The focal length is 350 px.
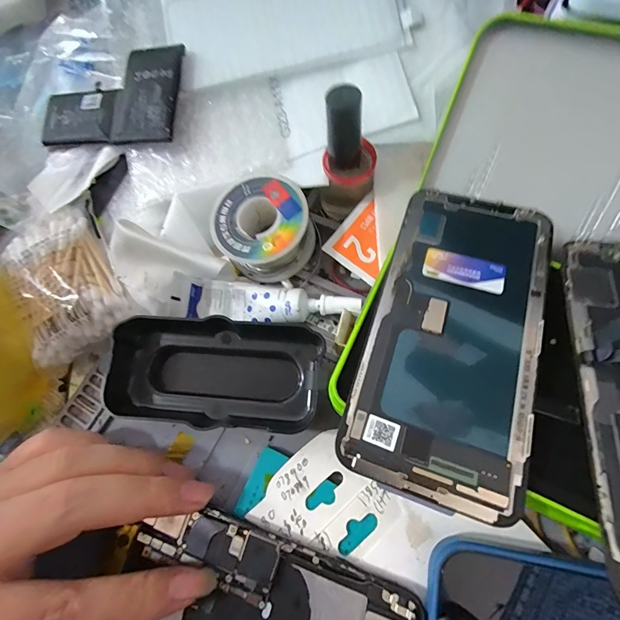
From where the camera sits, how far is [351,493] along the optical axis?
0.165m

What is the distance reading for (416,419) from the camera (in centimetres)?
13.7

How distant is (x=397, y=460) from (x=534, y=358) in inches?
2.75

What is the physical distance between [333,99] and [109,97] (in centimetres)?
15.1

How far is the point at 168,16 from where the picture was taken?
0.220 m

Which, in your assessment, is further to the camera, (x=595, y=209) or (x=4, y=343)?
(x=4, y=343)

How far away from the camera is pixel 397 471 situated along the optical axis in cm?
12.8

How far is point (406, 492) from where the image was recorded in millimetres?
127

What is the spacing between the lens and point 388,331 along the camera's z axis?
0.500ft

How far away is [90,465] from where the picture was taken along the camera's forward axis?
151 mm

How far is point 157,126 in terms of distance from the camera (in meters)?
0.205

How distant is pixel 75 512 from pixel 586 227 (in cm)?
25.7

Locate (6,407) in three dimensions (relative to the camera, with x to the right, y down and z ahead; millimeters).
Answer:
(-173, 56, 198)

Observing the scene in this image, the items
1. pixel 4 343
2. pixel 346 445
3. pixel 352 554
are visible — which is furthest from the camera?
pixel 4 343

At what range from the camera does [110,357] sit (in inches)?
7.01

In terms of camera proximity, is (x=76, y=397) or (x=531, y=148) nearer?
(x=531, y=148)

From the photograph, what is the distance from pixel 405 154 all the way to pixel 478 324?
108 millimetres

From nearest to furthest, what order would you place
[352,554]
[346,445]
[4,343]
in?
[346,445], [352,554], [4,343]

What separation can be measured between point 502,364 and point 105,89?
0.276 meters

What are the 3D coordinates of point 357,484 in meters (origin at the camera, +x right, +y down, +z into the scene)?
(0.023, 0.083, 0.166)

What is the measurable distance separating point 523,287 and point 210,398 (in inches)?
6.38

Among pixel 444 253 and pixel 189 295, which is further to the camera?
pixel 189 295

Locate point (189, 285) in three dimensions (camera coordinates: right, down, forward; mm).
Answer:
(-70, -14, 201)
